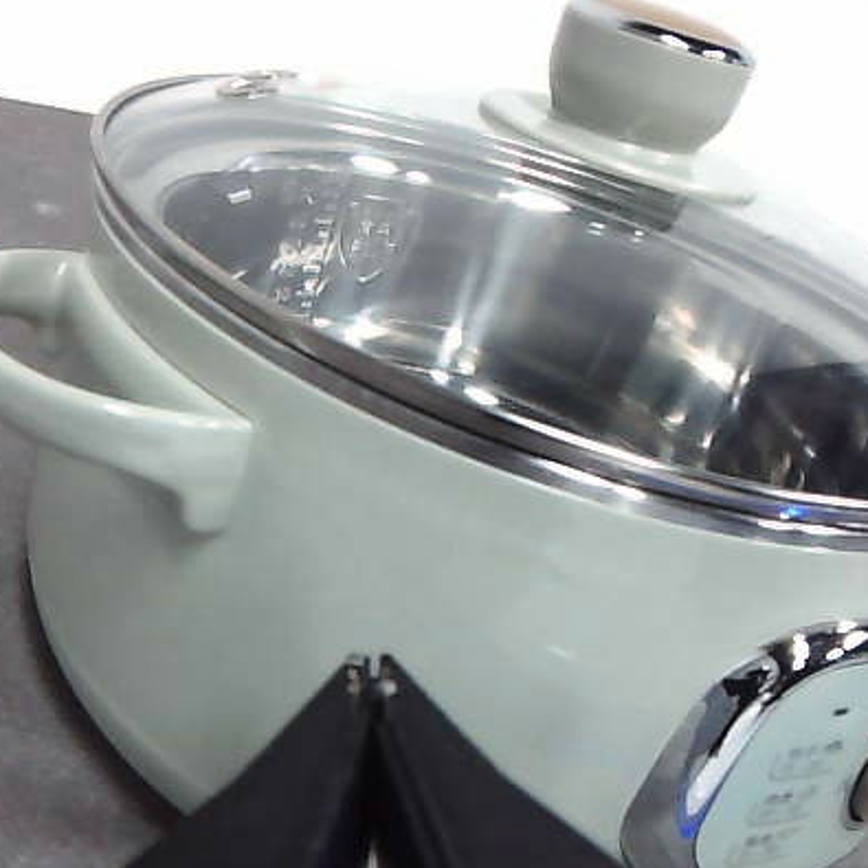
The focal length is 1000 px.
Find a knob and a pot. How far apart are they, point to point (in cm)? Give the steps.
Knob: pixel (644, 73), depth ≈ 21.9 cm
Pot: pixel (341, 354), depth ≈ 17.0 cm
Gap in the image plane ≈ 9.4 cm
Depth gap = 21.9 - 17.0 = 4.9 cm
Total distance = √(gap in the image plane² + depth gap²) = √(9.4² + 4.9²) = 10.6 cm
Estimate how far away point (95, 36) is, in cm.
68.4
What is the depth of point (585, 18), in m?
0.220
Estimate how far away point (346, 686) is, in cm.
11.8
